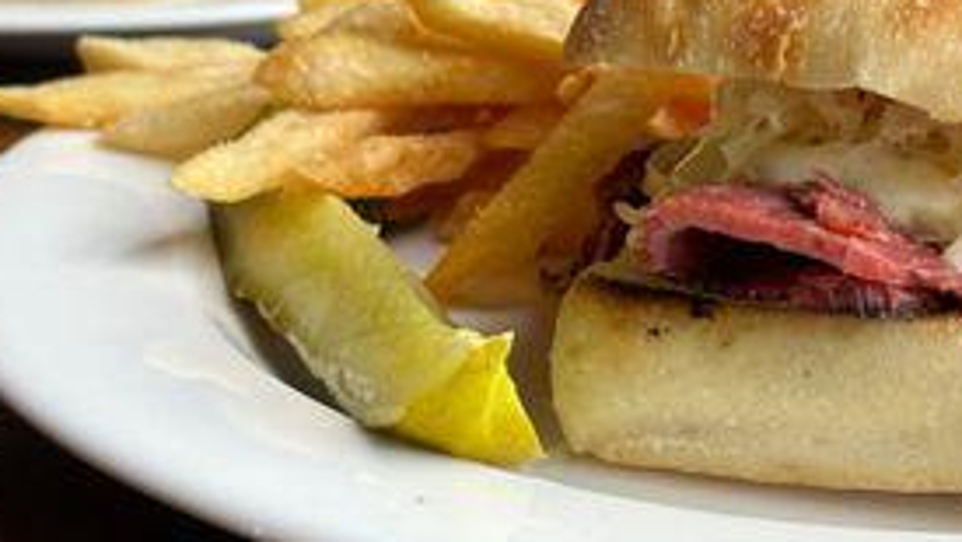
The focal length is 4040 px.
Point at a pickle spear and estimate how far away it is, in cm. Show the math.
Location: (372, 326)
Endpoints: (229, 204), (529, 459)
Apparent size = sqrt((529 - 229)^2 + (459 - 204)^2) = 394 px
Physical size ≈ 6.2 cm
Distance from the camera = focal length * physical size / apparent size = 4040 * 6.2 / 394 = 63.6 cm
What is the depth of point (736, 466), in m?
0.616
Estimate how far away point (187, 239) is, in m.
0.693
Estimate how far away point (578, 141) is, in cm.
67.4
